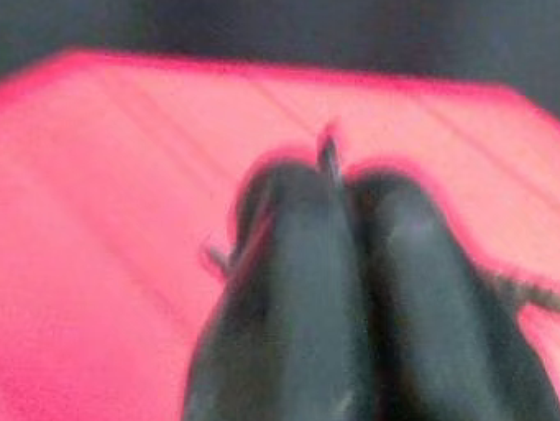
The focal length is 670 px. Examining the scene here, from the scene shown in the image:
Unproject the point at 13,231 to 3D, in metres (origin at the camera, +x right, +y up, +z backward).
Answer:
(-0.084, -0.006, -0.215)

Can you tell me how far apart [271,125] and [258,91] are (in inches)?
0.73

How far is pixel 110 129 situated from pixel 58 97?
0.026 m

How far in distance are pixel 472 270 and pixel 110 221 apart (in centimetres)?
16.9

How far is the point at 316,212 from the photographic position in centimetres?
7.3

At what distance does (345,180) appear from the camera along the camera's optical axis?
0.087 meters

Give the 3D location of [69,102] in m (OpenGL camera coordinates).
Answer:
(-0.078, 0.040, -0.249)

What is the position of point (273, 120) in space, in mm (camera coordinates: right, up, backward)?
(-3, 35, -253)

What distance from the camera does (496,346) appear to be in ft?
0.201

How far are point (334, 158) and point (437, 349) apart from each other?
0.040 m

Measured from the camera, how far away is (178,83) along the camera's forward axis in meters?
0.260

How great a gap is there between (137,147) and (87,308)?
0.066 m

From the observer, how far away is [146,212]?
224 mm

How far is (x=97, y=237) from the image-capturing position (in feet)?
0.708

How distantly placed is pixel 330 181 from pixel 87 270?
0.468 feet

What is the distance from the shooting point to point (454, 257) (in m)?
0.068

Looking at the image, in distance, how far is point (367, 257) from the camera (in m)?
0.072

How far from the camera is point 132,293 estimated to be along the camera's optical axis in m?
0.203
